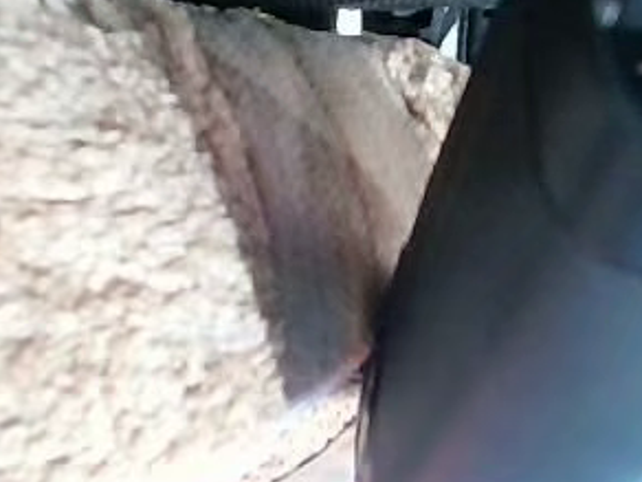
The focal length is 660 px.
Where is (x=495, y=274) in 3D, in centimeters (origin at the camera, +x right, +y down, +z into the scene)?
(1.8, 0.3, 6.8)

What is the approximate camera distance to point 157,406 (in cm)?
7.5

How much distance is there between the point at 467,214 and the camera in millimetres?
70

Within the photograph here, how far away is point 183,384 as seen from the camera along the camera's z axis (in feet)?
0.246

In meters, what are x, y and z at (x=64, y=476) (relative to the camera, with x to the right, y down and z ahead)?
(-0.028, 0.026, 0.079)

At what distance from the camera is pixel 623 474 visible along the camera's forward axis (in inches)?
3.05

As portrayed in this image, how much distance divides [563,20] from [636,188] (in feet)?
0.052

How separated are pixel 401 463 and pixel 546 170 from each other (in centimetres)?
4.1

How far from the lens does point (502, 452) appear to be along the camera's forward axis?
0.254 ft

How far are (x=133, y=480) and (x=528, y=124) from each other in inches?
2.24

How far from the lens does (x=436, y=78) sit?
0.106 m

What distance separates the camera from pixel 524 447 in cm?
7.6

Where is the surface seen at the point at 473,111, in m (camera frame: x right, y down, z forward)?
(0.016, -0.014, 0.068)

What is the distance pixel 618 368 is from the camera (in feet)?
0.214

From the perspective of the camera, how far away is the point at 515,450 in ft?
0.252
